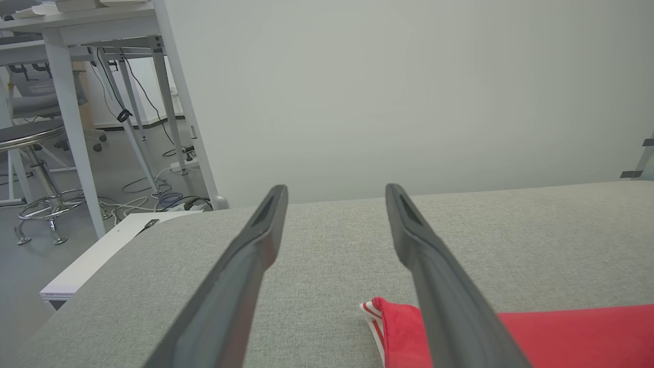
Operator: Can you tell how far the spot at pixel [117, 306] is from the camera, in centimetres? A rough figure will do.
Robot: 28 centimetres
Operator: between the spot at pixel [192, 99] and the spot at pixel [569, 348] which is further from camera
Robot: the spot at pixel [192, 99]
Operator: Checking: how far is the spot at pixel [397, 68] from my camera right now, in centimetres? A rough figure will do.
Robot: 56 centimetres
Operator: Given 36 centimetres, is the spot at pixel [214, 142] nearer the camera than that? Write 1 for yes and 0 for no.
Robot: 0
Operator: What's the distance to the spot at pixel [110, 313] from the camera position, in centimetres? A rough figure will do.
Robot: 27 centimetres
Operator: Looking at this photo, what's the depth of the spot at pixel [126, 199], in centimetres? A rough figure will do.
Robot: 130 centimetres
